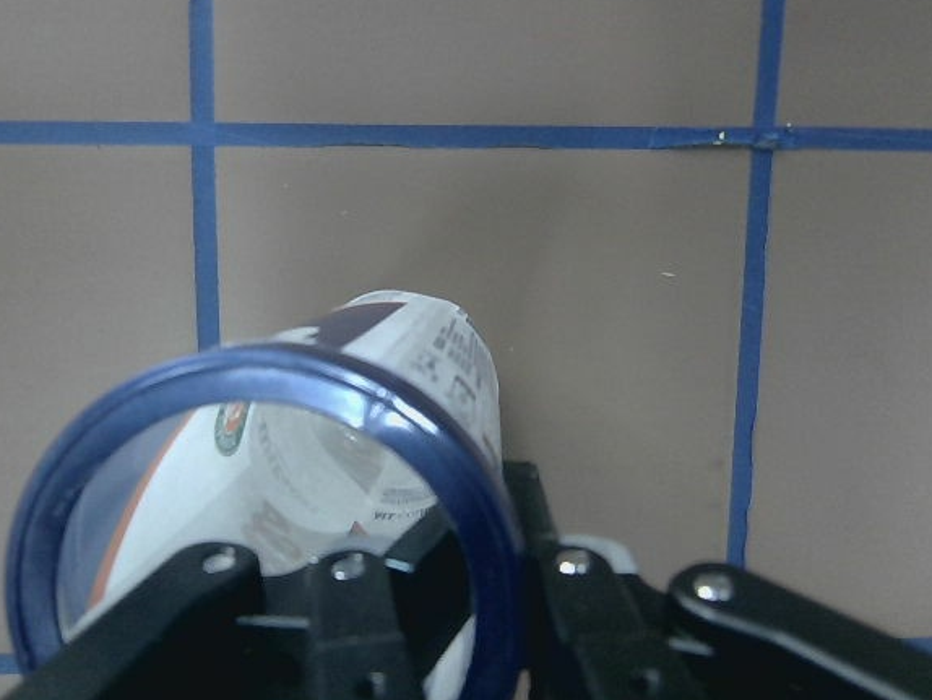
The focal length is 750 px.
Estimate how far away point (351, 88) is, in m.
0.323
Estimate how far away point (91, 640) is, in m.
0.092
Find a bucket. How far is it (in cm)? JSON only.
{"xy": [207, 460], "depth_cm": 16.5}
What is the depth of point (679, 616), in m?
0.101
